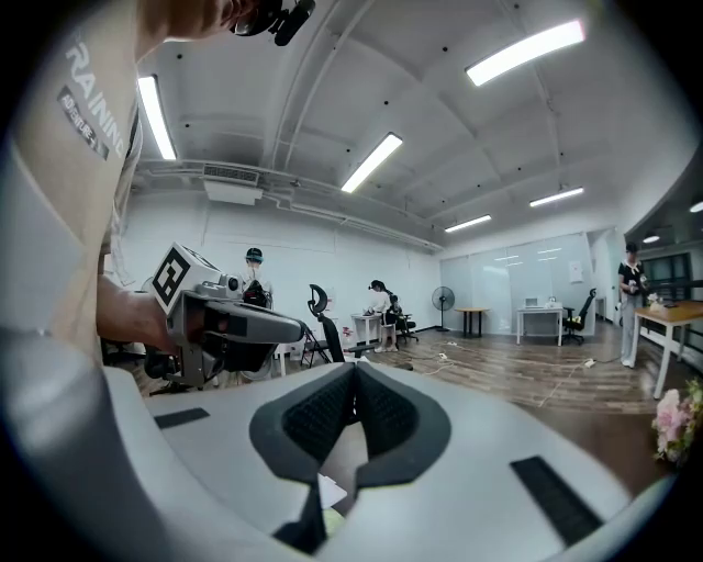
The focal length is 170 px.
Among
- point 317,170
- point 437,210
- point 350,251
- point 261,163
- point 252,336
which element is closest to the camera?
point 252,336

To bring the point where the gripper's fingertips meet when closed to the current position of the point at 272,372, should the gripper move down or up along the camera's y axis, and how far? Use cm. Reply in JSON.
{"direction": "down", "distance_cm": 135.1}

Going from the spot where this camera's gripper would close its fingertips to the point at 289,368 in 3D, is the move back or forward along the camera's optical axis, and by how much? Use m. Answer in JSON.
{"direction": "forward", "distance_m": 2.318}

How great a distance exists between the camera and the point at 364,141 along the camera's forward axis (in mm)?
2367

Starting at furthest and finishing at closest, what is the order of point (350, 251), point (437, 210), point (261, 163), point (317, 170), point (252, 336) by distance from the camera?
point (437, 210)
point (350, 251)
point (317, 170)
point (261, 163)
point (252, 336)

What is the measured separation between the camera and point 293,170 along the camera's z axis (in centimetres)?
296.7

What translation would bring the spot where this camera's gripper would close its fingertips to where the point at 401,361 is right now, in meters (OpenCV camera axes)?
(0.813, 1.364, 2.593)

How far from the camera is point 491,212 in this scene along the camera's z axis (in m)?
3.79

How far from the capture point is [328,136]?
223.4 centimetres

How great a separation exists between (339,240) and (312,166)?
172.2 cm

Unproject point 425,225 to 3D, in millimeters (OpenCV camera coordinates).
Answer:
(2105, -1689, 4632)

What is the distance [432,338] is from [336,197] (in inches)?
166.87

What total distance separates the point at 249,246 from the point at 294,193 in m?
1.36

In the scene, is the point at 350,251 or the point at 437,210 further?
the point at 437,210

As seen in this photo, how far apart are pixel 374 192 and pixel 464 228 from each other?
311.0 cm

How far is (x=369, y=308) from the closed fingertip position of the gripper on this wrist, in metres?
3.82

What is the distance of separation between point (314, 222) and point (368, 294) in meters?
2.10

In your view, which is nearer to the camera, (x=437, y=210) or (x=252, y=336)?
(x=252, y=336)

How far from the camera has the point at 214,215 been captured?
2481 mm

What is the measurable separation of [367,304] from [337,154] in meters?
3.27

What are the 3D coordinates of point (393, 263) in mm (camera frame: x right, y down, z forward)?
(1056, -487, 4510)

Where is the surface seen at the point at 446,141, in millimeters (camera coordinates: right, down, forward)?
(1632, -2532, 2217)

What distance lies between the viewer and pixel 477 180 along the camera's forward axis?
308.9 cm

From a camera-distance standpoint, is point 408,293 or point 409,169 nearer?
point 409,169

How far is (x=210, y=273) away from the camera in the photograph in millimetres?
163

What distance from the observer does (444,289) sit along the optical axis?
5058 millimetres

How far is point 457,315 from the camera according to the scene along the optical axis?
4.62 meters
